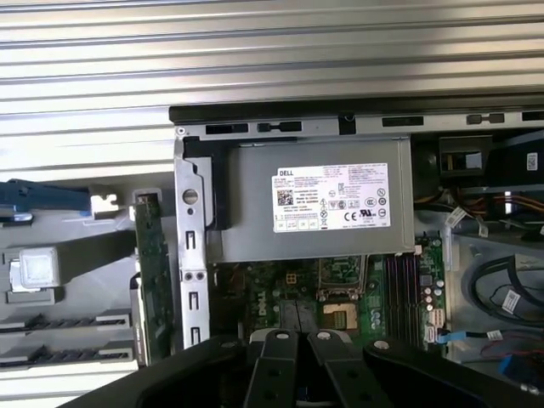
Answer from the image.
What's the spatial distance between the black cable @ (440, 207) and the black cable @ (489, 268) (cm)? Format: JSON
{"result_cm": 9.2}
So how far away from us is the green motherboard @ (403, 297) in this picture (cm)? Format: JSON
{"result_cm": 36.3}
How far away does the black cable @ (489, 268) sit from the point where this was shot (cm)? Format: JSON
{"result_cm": 37.3}
